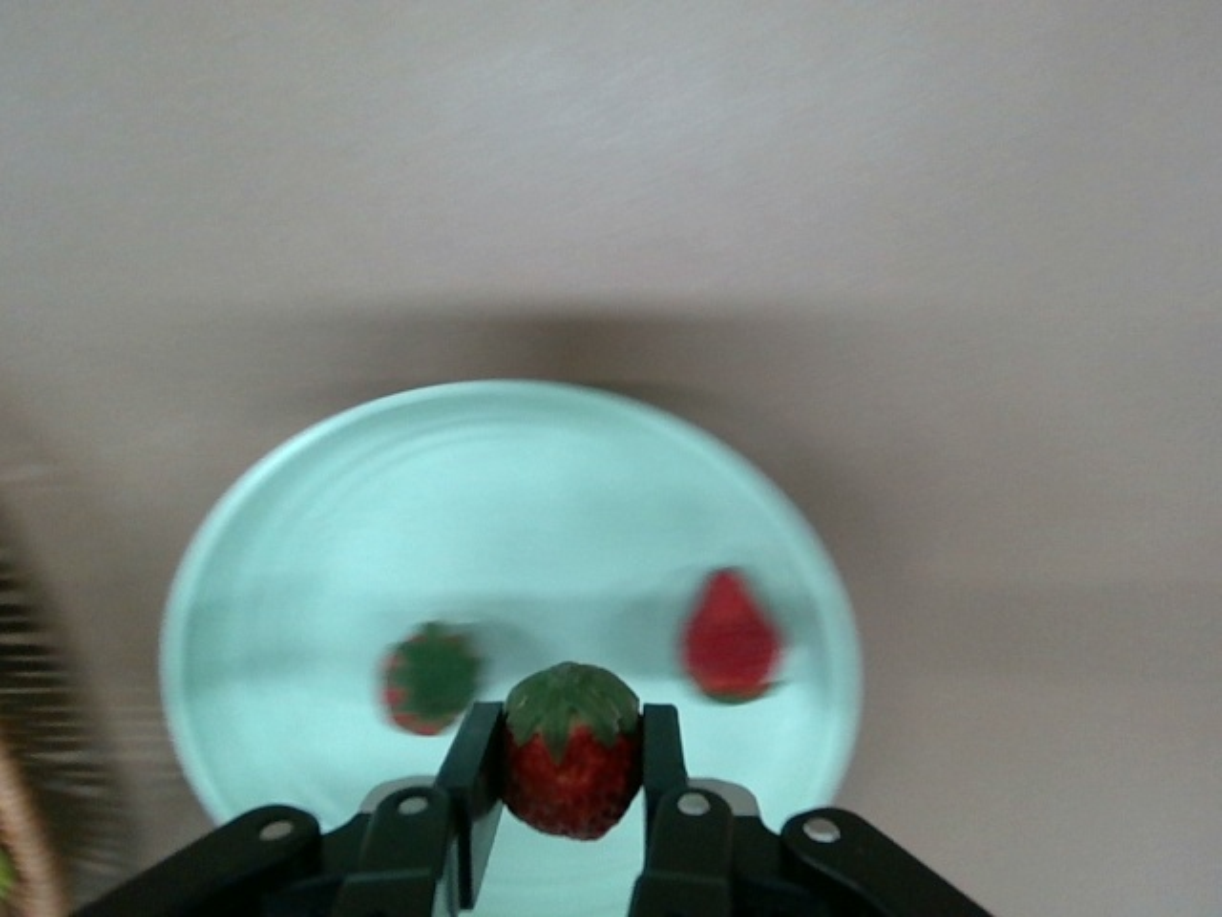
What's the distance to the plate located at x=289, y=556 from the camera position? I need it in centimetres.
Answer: 21
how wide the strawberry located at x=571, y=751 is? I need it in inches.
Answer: 1
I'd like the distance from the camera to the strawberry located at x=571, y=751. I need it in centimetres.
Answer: 14
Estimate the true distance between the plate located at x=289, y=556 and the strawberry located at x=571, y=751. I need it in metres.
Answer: 0.12
